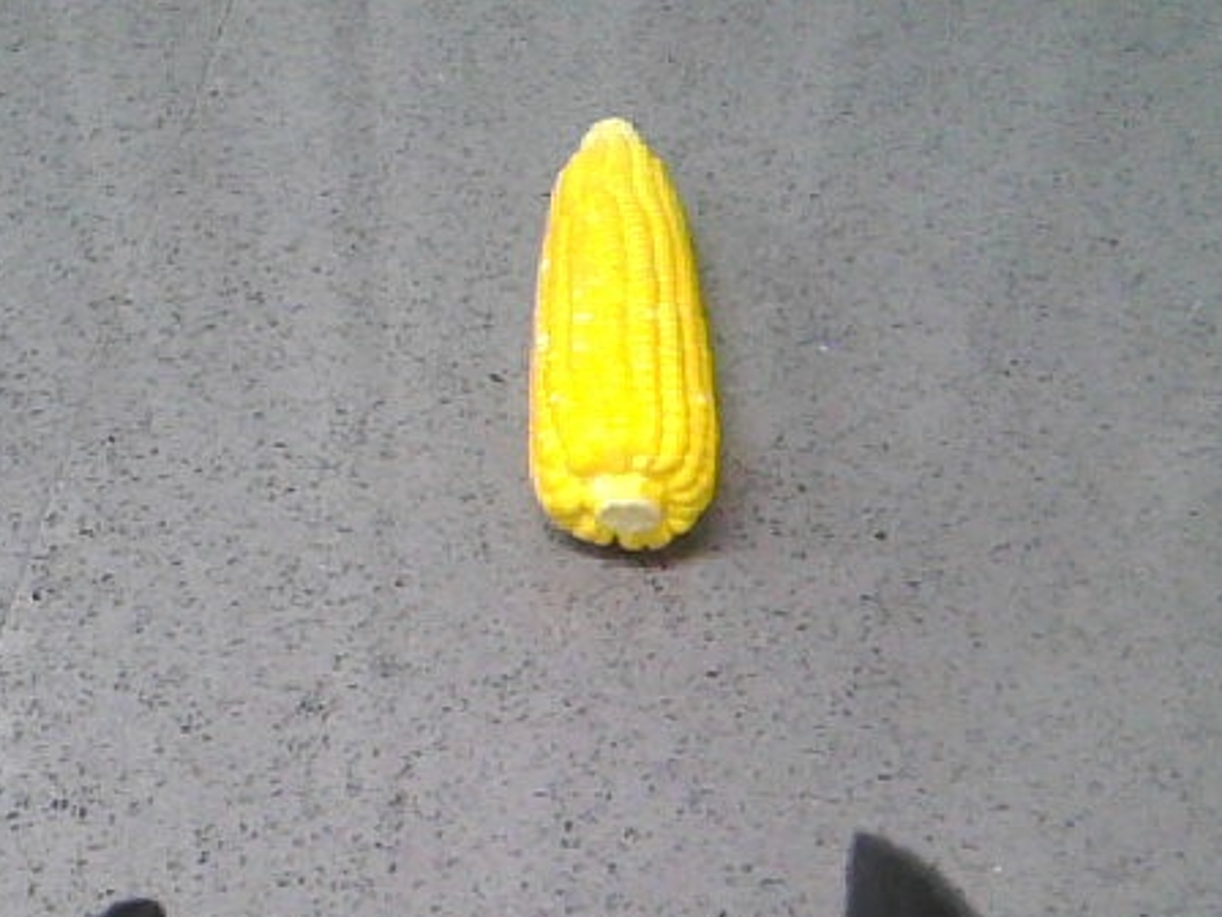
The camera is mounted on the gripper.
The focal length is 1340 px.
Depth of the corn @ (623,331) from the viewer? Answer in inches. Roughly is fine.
Depth: 14 in.

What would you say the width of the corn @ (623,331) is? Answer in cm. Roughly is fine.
roughly 5 cm

